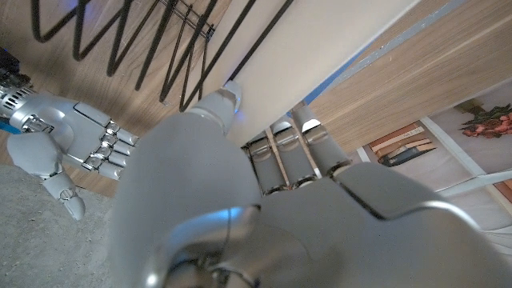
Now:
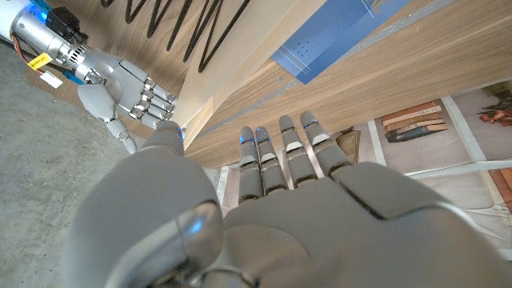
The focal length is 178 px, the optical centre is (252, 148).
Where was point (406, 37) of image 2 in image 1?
[382, 66]
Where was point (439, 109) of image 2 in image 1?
[422, 129]
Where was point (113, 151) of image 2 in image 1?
[71, 220]
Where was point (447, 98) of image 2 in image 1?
[425, 118]
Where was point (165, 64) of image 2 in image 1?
[139, 111]
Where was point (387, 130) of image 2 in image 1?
[379, 156]
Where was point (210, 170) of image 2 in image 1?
hidden
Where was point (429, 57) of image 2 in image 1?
[404, 82]
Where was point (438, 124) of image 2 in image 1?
[425, 144]
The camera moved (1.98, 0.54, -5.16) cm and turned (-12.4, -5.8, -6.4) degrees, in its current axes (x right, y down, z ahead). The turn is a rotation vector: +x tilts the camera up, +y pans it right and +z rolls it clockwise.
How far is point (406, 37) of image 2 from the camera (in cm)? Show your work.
Same point in image 1: (382, 66)
Lens distortion: small, but non-square pixels can throw off triangulation
Depth ~ 35.9 cm
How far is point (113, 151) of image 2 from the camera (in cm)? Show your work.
Same point in image 1: (71, 220)
Lens distortion: small, but non-square pixels can throw off triangulation
Depth ~ 69.4 cm
